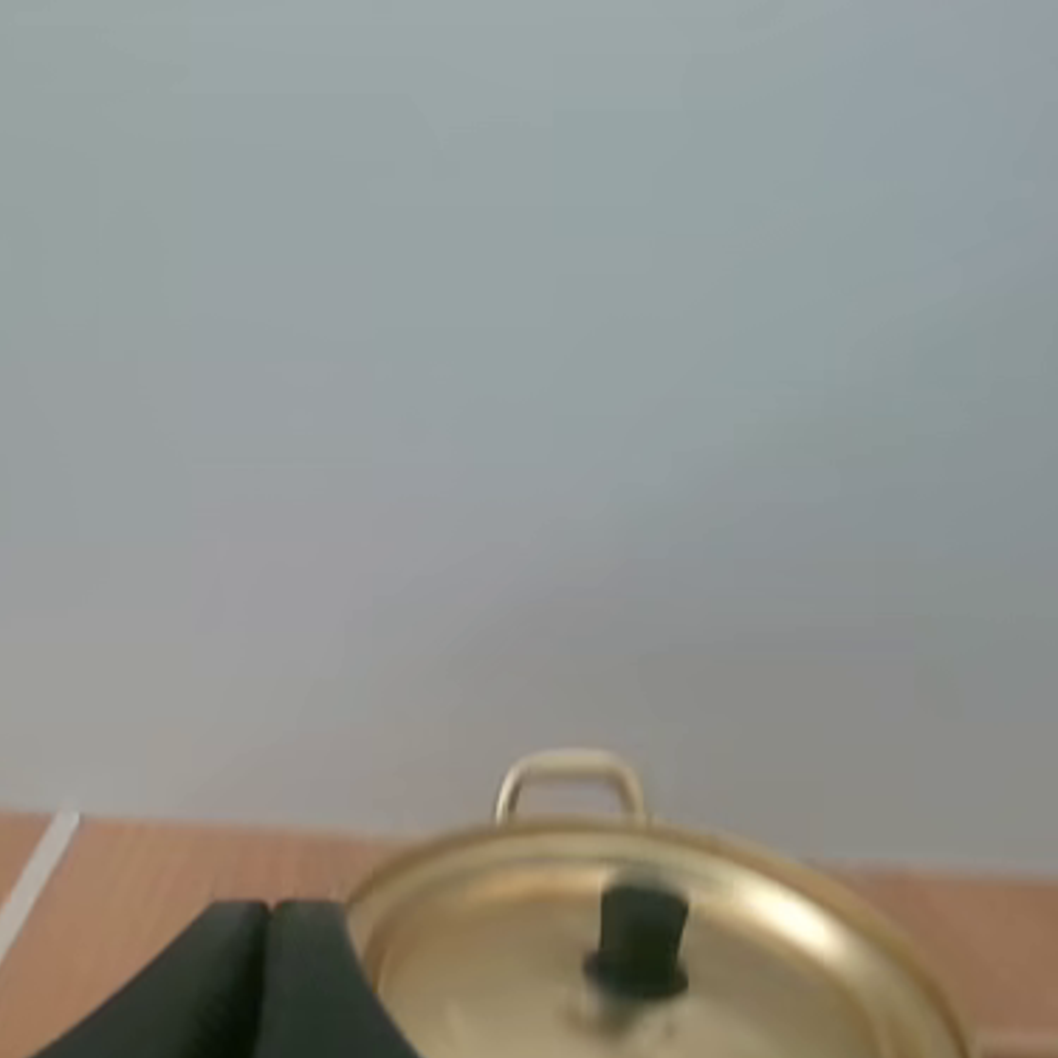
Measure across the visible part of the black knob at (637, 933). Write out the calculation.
Physical span ≈ 3.0 cm
Edges: (635, 1000), (639, 882)
Apparent span = √((639 − 635)² + (1000 − 882)²) = 118 px
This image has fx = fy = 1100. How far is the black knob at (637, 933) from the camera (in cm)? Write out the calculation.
Distance from the camera = focal length × physical span / apparent span = 1100 × 3.0 / 118 = 28.0 cm
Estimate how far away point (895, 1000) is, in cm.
29.3
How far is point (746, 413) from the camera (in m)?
0.43
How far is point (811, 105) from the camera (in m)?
0.38
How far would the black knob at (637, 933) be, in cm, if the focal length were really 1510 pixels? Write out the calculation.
Distance from the camera = focal length × physical span / apparent span = 1510 × 3.0 / 118 = 38.4 cm
